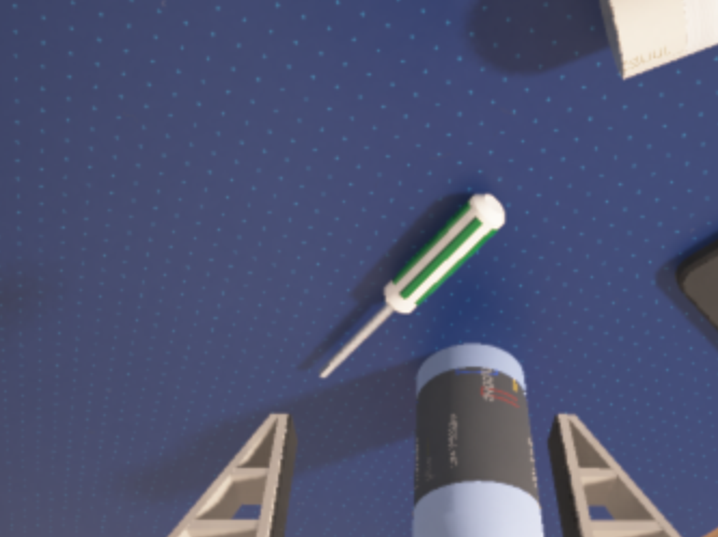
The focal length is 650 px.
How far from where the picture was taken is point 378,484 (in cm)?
39.4

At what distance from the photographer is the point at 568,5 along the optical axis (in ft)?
0.70

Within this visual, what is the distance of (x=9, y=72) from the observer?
24.5 centimetres

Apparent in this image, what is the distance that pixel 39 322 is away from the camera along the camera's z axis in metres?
0.32

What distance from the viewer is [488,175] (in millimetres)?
252

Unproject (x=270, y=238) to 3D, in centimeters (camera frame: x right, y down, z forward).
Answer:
(-3.6, -1.1, 28.0)

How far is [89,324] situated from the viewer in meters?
0.32

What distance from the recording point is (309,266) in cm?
28.8

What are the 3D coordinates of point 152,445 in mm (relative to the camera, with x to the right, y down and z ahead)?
(-122, 106, 385)

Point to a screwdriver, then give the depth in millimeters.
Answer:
(432, 266), 261 millimeters

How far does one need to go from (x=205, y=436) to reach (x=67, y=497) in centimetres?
13.1

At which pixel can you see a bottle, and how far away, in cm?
(475,492), 24.5 cm

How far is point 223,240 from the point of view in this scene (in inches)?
11.14
